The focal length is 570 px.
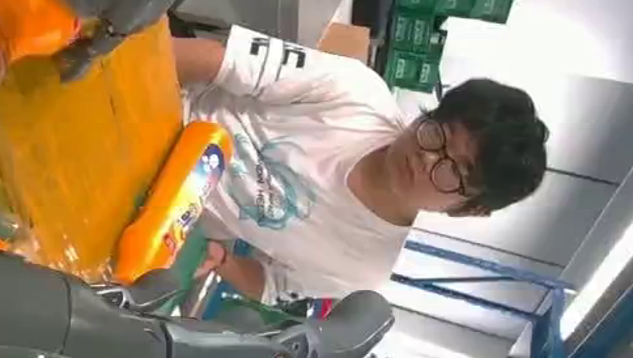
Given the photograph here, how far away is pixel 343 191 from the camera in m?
0.930

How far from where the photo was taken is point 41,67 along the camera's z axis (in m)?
0.466

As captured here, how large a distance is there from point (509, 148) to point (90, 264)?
533mm

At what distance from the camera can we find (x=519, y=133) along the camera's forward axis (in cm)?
74.2

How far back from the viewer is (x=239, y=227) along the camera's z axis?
3.293 feet

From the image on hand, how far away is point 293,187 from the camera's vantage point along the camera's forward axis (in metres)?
0.943

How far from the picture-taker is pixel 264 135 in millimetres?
933

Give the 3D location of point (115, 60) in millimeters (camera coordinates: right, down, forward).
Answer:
(-214, -126, 577)

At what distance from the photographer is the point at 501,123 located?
74.0 cm

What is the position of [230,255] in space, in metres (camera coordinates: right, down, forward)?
(-0.166, 0.145, 1.064)

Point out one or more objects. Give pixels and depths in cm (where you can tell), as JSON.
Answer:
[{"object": "yellow sheet", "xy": [75, 131]}, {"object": "person", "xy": [323, 179], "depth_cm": 92.7}]

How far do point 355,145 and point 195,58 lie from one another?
0.936 ft

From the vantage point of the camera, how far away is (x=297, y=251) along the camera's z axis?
0.996 meters
